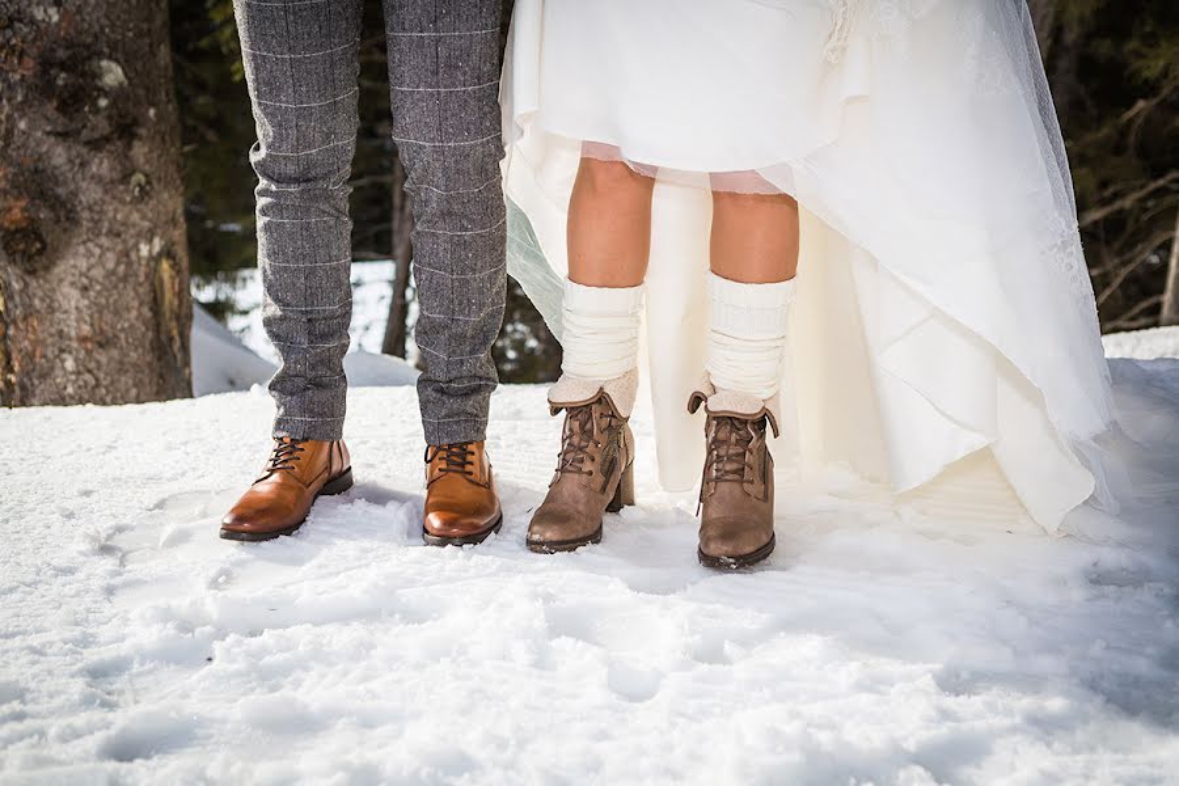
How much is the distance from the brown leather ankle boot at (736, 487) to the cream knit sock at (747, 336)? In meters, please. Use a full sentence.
From the brown leather ankle boot at (736, 487) to the cream knit sock at (747, 336) it is 0.20 m.

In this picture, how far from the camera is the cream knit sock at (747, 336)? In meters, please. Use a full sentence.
Relative to the camera, the cream knit sock at (747, 336) sits at a depth of 1.80 m.

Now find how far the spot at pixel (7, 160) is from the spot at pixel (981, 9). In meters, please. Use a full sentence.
The vector from the spot at pixel (981, 9) to the spot at pixel (7, 160) has a length of 1.83 m.

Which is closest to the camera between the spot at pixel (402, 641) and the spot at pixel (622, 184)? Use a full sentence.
Of the two, the spot at pixel (402, 641) and the spot at pixel (622, 184), the one nearest the camera is the spot at pixel (402, 641).

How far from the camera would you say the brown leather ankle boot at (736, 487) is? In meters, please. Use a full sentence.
The brown leather ankle boot at (736, 487) has a depth from the camera of 1.79 m.

